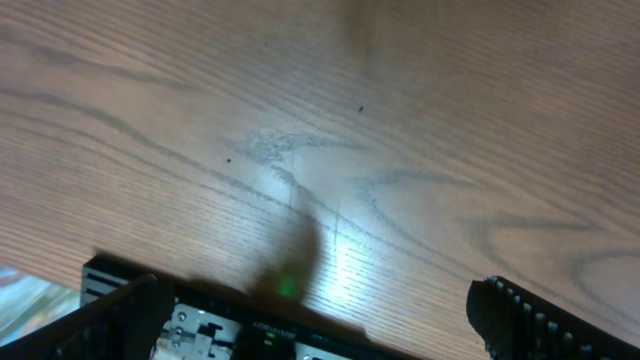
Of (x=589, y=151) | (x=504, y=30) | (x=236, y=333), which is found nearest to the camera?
(x=504, y=30)

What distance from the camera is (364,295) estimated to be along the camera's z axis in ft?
1.081

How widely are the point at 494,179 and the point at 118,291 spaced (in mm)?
281

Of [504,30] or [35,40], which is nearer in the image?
[504,30]

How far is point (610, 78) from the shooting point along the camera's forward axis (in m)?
0.242

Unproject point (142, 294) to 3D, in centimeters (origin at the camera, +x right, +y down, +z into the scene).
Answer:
(-4.5, 2.9, 8.1)

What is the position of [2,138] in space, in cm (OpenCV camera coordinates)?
(-30.7, -4.0, 30.9)

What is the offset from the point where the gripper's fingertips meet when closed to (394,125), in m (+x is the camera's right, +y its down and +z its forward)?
(0.061, -0.079, 0.174)

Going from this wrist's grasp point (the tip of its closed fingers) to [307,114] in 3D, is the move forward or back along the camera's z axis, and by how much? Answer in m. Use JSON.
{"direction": "forward", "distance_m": 0.179}

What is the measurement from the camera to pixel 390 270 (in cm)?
31.7

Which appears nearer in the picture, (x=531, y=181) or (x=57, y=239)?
(x=531, y=181)

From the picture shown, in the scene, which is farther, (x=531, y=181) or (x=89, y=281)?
(x=89, y=281)

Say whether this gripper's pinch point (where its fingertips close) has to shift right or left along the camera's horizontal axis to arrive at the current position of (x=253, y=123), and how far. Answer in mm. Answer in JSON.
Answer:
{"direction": "left", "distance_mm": 59}

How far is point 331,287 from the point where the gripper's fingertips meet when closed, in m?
0.247

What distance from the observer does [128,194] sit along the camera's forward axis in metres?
0.317

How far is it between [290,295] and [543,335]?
0.971ft

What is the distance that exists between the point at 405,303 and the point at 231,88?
0.264 metres

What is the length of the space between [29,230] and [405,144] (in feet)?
1.305

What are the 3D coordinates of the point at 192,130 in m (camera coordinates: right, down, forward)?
(-0.116, -0.044, 0.288)

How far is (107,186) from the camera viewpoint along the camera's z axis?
316 mm

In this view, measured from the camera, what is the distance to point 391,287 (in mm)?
323

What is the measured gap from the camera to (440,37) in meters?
0.244

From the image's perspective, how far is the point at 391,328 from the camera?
0.340m

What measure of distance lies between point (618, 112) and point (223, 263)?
0.368 m

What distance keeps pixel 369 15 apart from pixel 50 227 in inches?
14.93

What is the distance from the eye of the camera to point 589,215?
0.913 ft

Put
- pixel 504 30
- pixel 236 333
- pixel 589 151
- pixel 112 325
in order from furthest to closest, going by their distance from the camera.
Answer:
pixel 236 333 → pixel 589 151 → pixel 504 30 → pixel 112 325
